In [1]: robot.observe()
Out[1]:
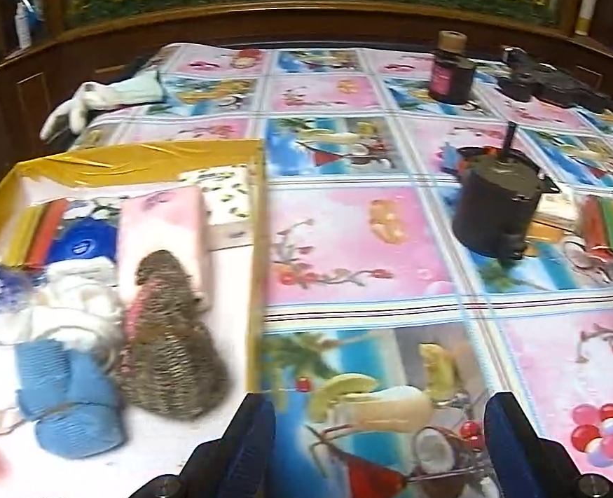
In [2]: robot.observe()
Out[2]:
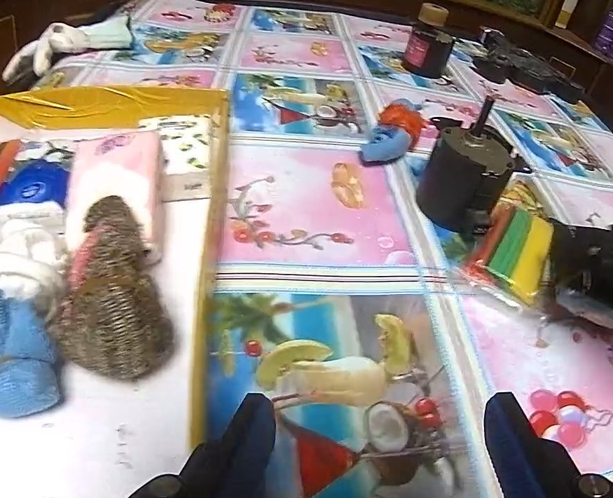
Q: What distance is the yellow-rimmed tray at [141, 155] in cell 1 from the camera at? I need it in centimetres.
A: The distance between the camera and the yellow-rimmed tray at [141, 155] in cell 1 comes out to 33.4 centimeters.
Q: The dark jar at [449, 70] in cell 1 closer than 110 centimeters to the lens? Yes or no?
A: Yes.
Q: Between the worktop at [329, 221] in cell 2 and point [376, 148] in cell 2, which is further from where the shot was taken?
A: Of the pair point [376, 148] in cell 2 and the worktop at [329, 221] in cell 2, the one farther out is point [376, 148] in cell 2.
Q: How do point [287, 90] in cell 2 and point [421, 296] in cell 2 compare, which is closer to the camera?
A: The nearer to the camera, of point [287, 90] in cell 2 and point [421, 296] in cell 2, is point [421, 296] in cell 2.
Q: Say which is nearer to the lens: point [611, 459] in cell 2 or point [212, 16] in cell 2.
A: From the camera's viewpoint, the closer of point [611, 459] in cell 2 and point [212, 16] in cell 2 is point [611, 459] in cell 2.
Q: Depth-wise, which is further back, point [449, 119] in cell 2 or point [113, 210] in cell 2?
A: Of point [449, 119] in cell 2 and point [113, 210] in cell 2, the one sitting further away is point [449, 119] in cell 2.
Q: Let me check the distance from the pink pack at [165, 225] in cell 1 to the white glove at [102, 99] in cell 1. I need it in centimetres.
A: The 3D distance between the pink pack at [165, 225] in cell 1 and the white glove at [102, 99] in cell 1 comes to 32.6 centimeters.
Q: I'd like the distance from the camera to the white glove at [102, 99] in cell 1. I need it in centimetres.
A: The range from the camera to the white glove at [102, 99] in cell 1 is 46.1 centimeters.
